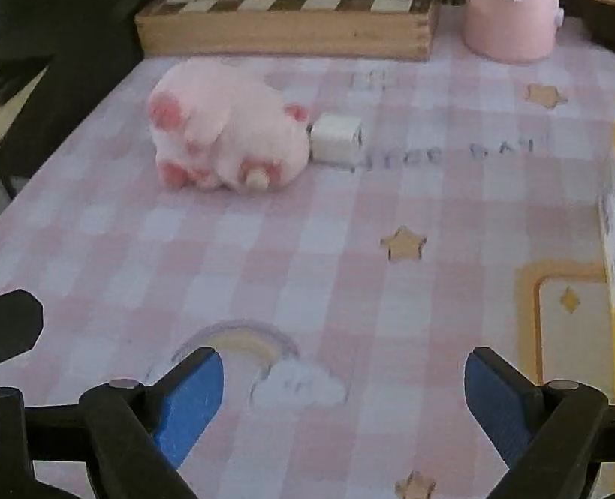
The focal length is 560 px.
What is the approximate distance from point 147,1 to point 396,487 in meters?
0.527

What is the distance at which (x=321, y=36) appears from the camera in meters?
0.462

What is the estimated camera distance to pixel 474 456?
221mm

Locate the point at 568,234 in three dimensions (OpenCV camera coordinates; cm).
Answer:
(15.0, -0.8, 30.1)

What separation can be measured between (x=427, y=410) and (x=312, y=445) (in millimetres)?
53

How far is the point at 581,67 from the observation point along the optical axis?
16.91 inches

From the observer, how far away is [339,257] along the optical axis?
310mm

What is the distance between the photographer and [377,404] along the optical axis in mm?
245

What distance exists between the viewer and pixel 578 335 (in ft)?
0.831

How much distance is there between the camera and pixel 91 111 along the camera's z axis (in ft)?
1.526

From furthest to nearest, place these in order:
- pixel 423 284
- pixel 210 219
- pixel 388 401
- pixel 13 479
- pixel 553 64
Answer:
pixel 553 64, pixel 210 219, pixel 423 284, pixel 388 401, pixel 13 479

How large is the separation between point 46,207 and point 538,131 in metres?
0.358

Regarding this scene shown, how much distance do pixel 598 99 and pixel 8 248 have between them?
0.456 meters

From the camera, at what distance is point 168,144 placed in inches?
13.38

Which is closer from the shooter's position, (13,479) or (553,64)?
(13,479)

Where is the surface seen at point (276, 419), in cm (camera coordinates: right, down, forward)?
(-1.4, 7.7, 24.5)

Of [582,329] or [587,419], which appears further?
[582,329]

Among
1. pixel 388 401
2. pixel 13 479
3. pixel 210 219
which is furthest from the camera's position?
pixel 210 219

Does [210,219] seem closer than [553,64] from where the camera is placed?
Yes

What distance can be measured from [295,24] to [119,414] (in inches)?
17.25

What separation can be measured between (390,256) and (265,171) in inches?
3.59

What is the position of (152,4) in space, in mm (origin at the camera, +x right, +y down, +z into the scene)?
(-160, -246, 518)

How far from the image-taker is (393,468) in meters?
0.222
